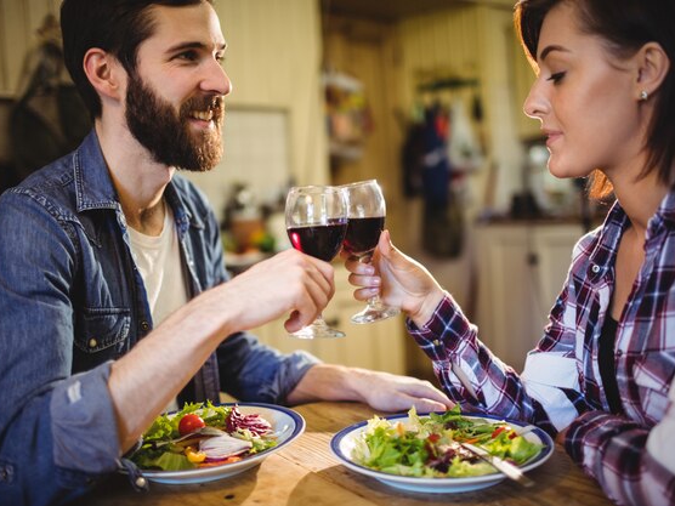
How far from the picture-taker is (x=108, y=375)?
1037 mm

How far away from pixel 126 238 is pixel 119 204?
0.07m

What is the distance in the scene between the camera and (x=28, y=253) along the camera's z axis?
1.21m

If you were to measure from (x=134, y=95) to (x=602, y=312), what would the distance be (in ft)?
3.56

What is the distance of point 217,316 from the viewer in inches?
42.4

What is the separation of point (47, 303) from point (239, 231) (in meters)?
2.95

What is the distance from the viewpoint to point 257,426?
1.23 metres

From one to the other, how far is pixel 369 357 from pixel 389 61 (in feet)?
9.66

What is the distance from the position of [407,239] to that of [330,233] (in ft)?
15.7

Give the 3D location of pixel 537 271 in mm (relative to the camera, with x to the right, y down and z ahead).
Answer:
(1379, 126, 4853)

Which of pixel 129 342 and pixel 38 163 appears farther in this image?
pixel 38 163

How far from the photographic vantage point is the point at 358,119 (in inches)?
202

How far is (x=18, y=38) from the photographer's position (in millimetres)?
3320

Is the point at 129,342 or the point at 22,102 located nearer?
the point at 129,342

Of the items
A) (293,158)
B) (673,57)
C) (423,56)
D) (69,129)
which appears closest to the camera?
(673,57)

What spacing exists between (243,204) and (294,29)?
124cm

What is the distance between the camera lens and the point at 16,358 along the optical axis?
3.57 ft

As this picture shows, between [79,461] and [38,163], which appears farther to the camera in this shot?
[38,163]

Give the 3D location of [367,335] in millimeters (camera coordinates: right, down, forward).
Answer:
(172, 476, 4064)

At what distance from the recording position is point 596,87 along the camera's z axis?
45.9 inches

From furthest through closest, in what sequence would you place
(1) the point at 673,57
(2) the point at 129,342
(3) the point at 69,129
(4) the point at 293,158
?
(4) the point at 293,158 → (3) the point at 69,129 → (2) the point at 129,342 → (1) the point at 673,57

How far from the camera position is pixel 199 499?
1.02 m

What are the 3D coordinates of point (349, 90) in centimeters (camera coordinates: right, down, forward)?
(8, -115, 500)
